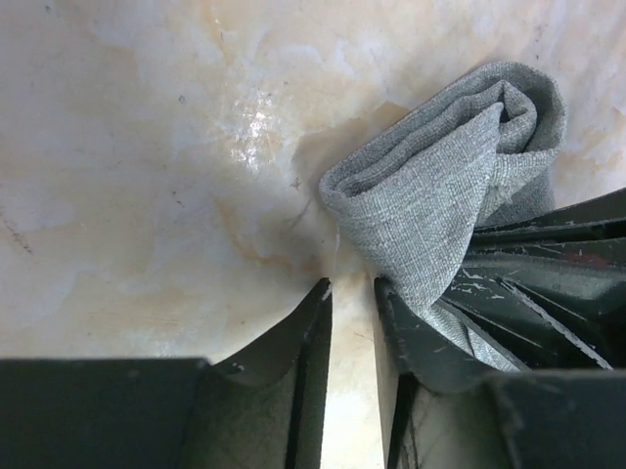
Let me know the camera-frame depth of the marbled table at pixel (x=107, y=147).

Close to 98 mm.

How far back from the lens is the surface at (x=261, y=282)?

I'd estimate 137 mm.

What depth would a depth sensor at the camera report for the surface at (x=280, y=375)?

Depth: 72 mm.

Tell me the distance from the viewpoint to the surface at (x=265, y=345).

I'd estimate 89 mm.

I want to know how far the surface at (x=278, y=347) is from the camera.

Depth: 87 mm.

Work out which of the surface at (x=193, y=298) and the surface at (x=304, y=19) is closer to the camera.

the surface at (x=304, y=19)

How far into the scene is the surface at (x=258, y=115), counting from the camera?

Approximately 112 mm.

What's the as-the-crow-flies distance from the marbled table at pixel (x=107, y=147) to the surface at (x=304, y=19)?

That's roughly 57 mm.

